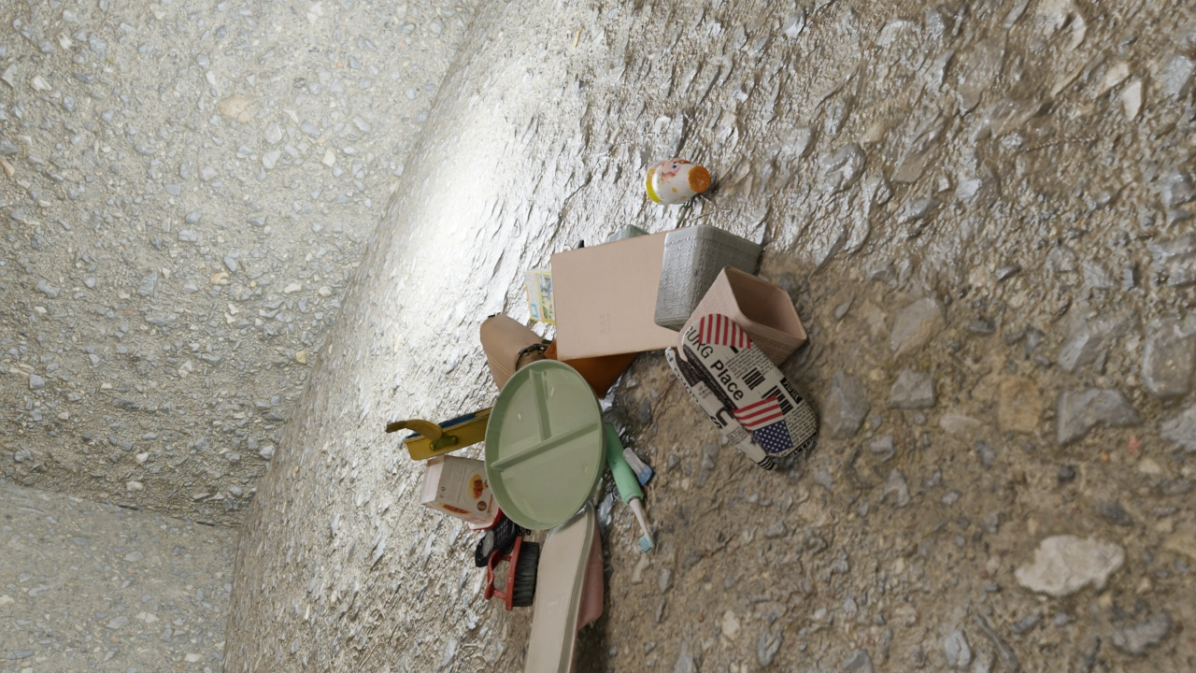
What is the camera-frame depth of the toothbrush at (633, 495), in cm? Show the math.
Edges: (605, 423), (653, 548)
Actual span across the view ≈ 16.8 cm
Apparent span = √((653 - 605)² + (548 - 423)²) = 134 px
Focal length ≈ 860 px
Distance = focal length · actual span / apparent span = 860 · 16.8 / 134 = 107.8 cm
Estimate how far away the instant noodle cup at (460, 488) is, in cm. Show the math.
Edges: (420, 502), (497, 502)
Actual span across the view ≈ 12.5 cm
Apparent span = 497 - 420 = 77 px
Distance = focal length · actual span / apparent span = 860 · 12.5 / 77 = 139.6 cm
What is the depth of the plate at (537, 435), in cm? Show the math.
Edges: (544, 359), (544, 530)
Actual span across the view ≈ 23.2 cm
Apparent span = 530 - 359 = 171 px
Distance = focal length · actual span / apparent span = 860 · 23.2 / 171 = 116.7 cm
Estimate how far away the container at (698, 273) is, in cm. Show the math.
Edges: (661, 268), (757, 268)
Actual span across the view ≈ 11.4 cm
Apparent span = 757 - 661 = 96 px
Distance = focal length · actual span / apparent span = 860 · 11.4 / 96 = 102.1 cm
